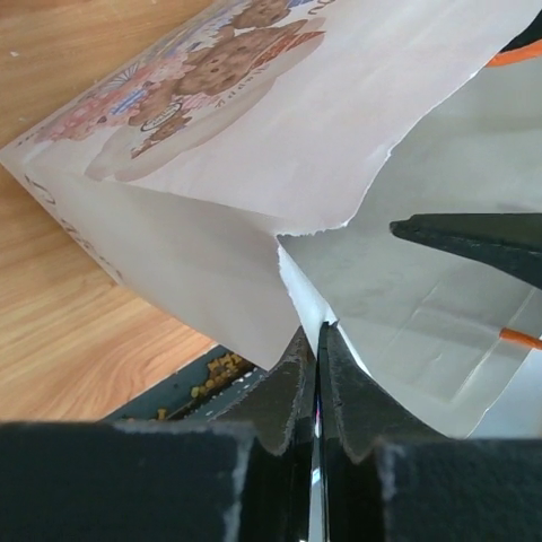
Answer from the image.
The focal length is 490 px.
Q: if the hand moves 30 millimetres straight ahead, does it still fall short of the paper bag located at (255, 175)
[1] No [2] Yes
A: 1
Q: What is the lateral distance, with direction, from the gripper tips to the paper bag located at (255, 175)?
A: 15 millimetres left
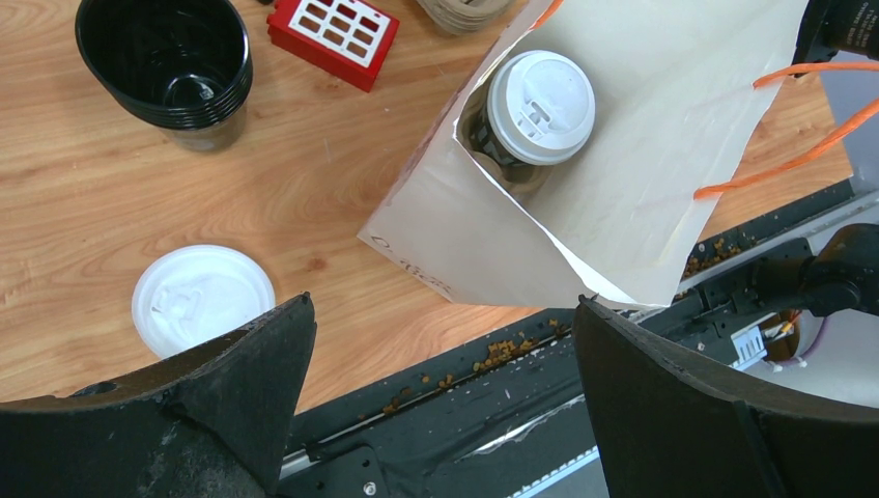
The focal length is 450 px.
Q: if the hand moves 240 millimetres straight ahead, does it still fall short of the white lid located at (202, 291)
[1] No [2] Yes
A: 1
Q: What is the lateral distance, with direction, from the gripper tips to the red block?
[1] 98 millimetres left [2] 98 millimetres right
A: 1
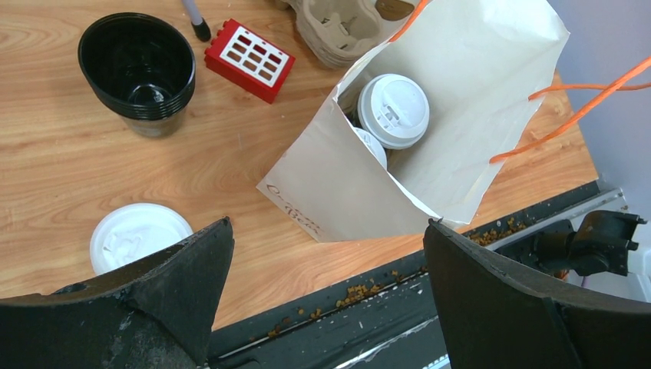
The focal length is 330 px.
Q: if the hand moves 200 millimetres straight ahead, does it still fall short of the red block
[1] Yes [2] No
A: 1
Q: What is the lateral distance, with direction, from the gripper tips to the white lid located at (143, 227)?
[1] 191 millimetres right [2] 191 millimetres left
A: 2
